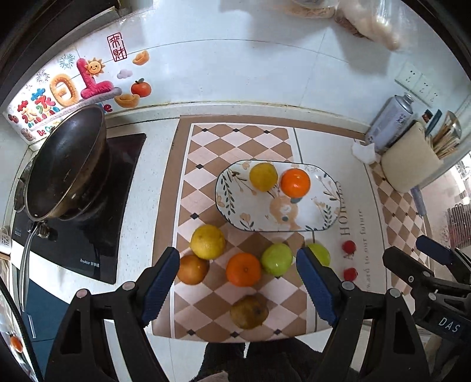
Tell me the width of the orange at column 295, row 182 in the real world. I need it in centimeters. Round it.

6 centimeters.

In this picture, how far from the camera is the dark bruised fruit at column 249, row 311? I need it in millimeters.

245 millimeters.

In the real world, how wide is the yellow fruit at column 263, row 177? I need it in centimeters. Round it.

6 centimeters.

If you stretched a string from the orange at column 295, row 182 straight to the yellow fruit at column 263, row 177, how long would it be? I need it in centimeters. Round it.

7 centimeters.

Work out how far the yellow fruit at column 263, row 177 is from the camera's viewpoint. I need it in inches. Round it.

14 inches.

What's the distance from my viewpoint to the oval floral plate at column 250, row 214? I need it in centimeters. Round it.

36 centimeters.

